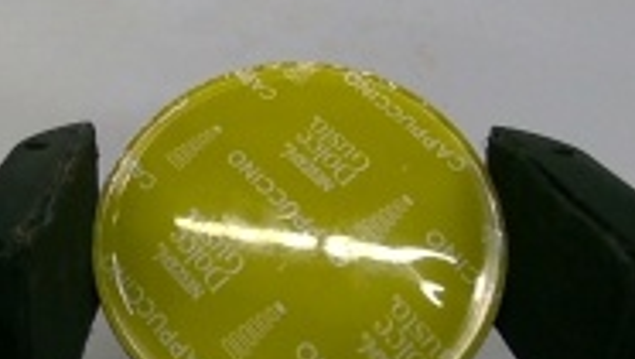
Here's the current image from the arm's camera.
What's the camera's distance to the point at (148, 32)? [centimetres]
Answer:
18.3 centimetres.
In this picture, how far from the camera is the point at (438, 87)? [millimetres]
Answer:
188 millimetres.
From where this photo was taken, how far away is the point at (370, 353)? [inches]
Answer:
3.1 inches.
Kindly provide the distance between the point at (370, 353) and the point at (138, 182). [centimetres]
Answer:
3.3 centimetres.
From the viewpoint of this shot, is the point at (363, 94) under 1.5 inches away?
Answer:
No.
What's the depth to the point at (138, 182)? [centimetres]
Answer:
8.6 centimetres.
